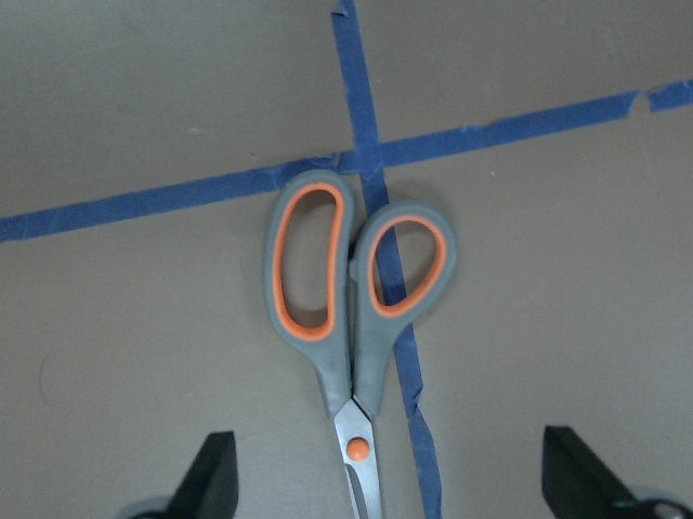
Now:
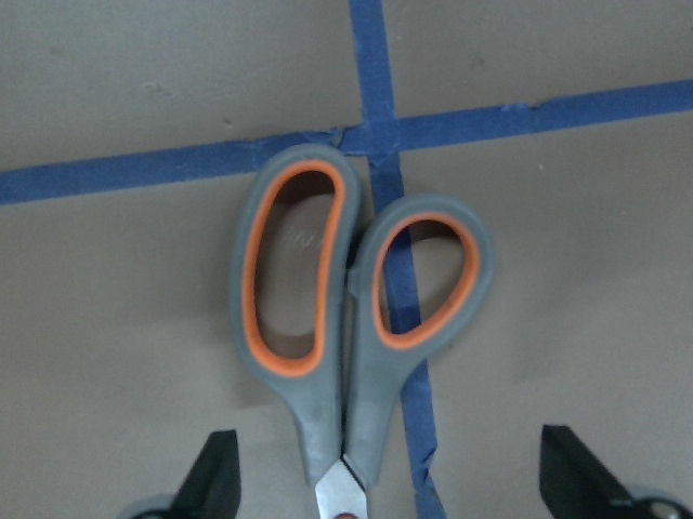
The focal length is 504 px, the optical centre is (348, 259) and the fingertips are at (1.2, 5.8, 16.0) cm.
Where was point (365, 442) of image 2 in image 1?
[368, 385]
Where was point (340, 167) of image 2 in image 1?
[339, 187]
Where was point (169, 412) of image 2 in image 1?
[224, 371]
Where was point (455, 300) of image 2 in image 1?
[430, 279]
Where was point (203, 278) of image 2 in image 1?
[242, 272]
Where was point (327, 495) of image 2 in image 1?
[343, 425]
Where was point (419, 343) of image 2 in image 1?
[405, 312]
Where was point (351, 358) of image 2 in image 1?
[355, 325]
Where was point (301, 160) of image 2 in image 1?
[310, 184]
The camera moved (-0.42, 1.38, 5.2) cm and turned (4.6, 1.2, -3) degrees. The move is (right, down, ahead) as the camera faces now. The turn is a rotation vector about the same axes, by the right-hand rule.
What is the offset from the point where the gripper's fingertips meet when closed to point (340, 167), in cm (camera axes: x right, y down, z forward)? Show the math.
Match in image 1: (339, 187)
Lens distortion: small
Corrected for the turn = (339, 187) rotated by (-4.6, -1.2, 3) degrees = (331, 227)
Shift in y = 227 − 167 = 60 px
Pixels from centre = 227 − 259 = -32 px
Depth = (focal length × move down − pixels from centre × move ahead) / shift = (504 × 1.38 − (-32) × 5.2) / 60 = (695.52 − (-166.4)) / 60 = 861.92 / 60 = 14.4 cm
Right of the camera = (x − centre x) × depth / focal length = (340 − 348) × 14.4 / 504 = -0.2 cm
Down from the camera = (y − centre y) × depth / focal length = (167 − 259) × 14.4 / 504 = -2.6 cm
From the fingertips = (right, down, depth) − fingertips = (-0.2, -2.6, 14.4) − (1.2, 5.8, 16.0) = (-1.4, -8.4, -1.6) cm
Between the fingers? no
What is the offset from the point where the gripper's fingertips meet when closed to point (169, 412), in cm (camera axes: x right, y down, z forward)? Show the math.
Match in image 1: (224, 371)
Lens distortion: small
Corrected for the turn = (224, 371) rotated by (-4.6, -1.2, 3) degrees = (203, 408)
Shift in x = 203 − 169 = 34 px
Pixels from centre = 203 − 348 = -145 px
Depth = (focal length × move right − pixels from centre × move ahead) / shift = (504 × (-0.42) − (-145) × 5.2) / 34 = (-211.68 − (-754)) / 34 = 542.32 / 34 = 16.0 cm
Right of the camera = (x − centre x) × depth / focal length = (169 − 348) × 16.0 / 504 = -5.7 cm
Down from the camera = (y − centre y) × depth / focal length = (412 − 259) × 16.0 / 504 = 4.9 cm
From the fingertips = (right, down, depth) − fingertips = (-5.7, 4.9, 16.0) − (1.2, 5.8, 16.0) = (-6.9, -0.9, 0.0) cm
Between the fingers? no
